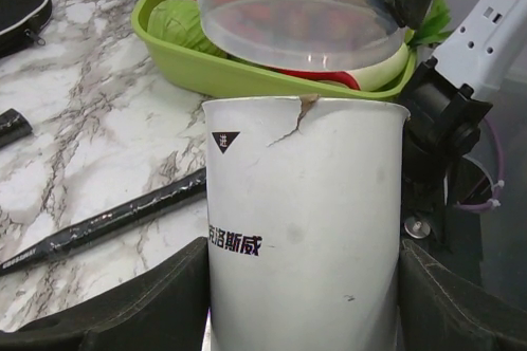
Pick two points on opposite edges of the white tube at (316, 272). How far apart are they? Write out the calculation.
Actual span ≈ 5.5 cm
Endpoints: (211, 272), (394, 272)
Span in pixels = 394 − 211 = 183 px
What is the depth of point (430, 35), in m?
0.55
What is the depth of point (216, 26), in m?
0.12
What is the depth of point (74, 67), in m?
0.54
